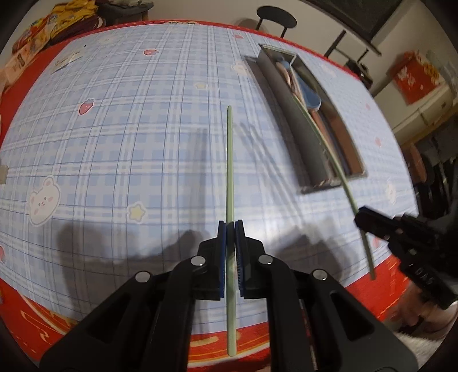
Along the camera's viewing axis, the pale green chopstick at (229, 159) is one hundred forty-five millimetres out.
The depth of pixel (83, 199) is one hundred thirty-eight millimetres.
The camera sees pixel (285, 225) at a depth of one hundred eighty-six millimetres.
The segment joining the pale green chopstick at (229, 159) and pixel (172, 155) has a length of seventy-one millimetres.
